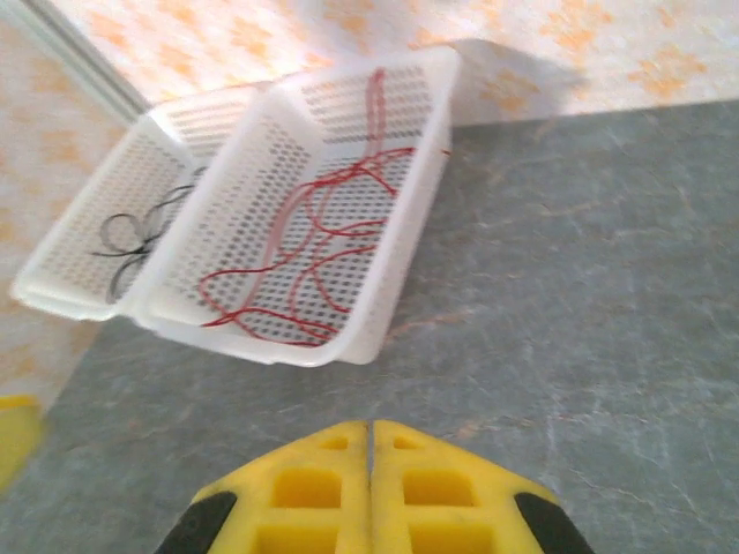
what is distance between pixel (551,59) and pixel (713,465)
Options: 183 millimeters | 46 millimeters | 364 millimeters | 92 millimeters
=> 364 millimeters
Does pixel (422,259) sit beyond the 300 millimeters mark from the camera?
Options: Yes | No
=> Yes
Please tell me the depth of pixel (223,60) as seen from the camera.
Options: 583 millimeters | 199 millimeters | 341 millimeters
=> 583 millimeters
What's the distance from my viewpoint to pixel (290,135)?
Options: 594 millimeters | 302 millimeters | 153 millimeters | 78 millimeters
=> 594 millimeters
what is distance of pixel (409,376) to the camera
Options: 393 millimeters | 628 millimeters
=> 393 millimeters
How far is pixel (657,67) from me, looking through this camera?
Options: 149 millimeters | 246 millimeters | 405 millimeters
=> 405 millimeters
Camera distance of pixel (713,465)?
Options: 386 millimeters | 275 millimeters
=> 275 millimeters
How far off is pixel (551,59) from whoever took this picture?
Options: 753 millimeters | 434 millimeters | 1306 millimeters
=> 434 millimeters
